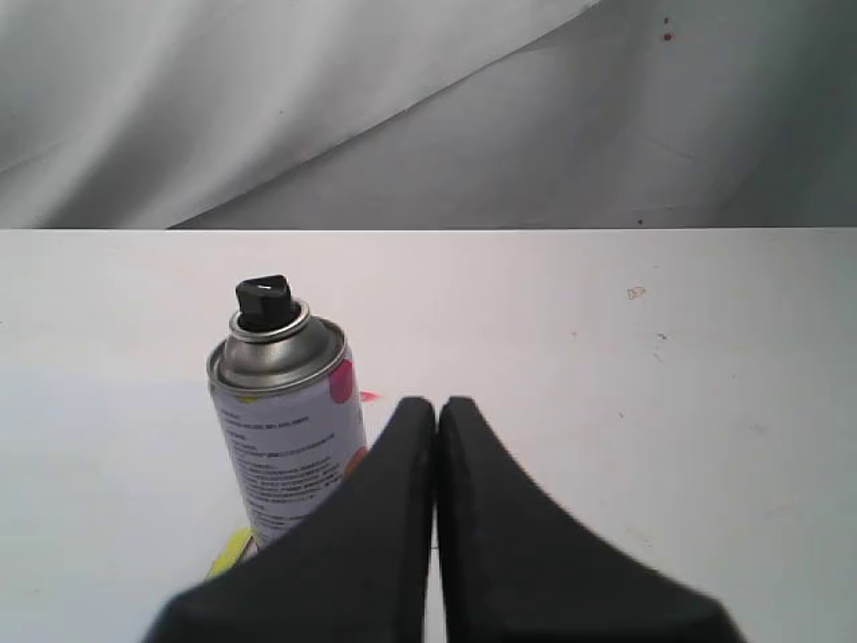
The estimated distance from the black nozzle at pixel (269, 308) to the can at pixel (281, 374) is 2.6cm.
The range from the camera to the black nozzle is 26.1cm.
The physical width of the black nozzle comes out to 2.1cm.
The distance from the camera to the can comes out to 25.9cm.
